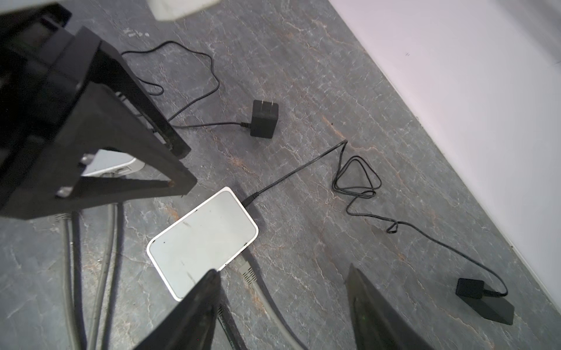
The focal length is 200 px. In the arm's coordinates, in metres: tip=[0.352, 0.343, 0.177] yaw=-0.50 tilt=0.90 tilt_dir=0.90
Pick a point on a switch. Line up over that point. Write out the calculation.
Switch: at (203, 239)
Where the gripper would land: (252, 268)
Error right in the image ≈ -0.059 m
Error up in the image ≈ 0.028 m
Image right, in the arm's axes = (cos(yaw), sin(yaw)) = (cos(-0.50), sin(-0.50)) = (0.878, -0.479)
Image up, in the arm's axes = (-sin(yaw), cos(yaw)) = (0.479, 0.878)
Move = error right × image right + error up × image up = -0.059 × (0.878, -0.479) + 0.028 × (0.479, 0.878) = (-0.038, 0.053) m
New position = tip + move = (0.352, 0.343) + (-0.038, 0.053) = (0.314, 0.396) m
Length of the move = √((-0.038)² + 0.053²) = 0.065 m
Lined up already (within 0.02 m)? 0.065 ≥ 0.02, so no
